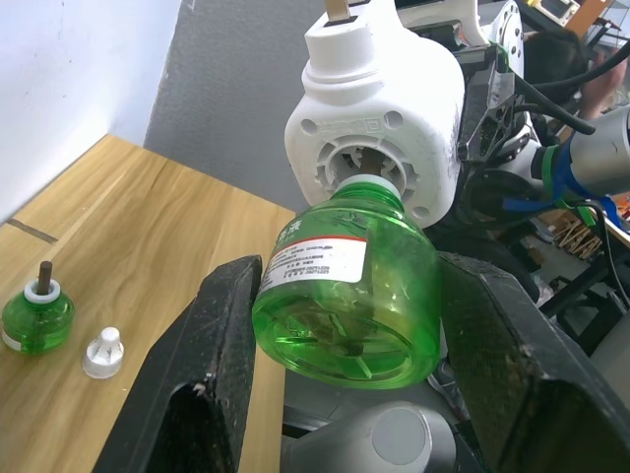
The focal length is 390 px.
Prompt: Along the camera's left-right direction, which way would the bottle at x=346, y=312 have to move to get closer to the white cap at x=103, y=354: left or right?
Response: left

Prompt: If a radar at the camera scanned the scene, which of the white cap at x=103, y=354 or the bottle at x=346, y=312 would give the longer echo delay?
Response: the white cap

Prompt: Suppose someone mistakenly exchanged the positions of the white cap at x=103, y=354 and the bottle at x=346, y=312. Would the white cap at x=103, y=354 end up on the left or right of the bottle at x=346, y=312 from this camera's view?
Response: right

